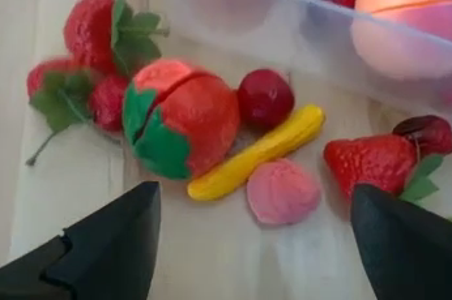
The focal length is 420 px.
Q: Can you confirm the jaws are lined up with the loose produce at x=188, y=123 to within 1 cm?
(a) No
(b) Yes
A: (a)
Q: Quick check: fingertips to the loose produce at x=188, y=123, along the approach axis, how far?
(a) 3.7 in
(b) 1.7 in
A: (b)
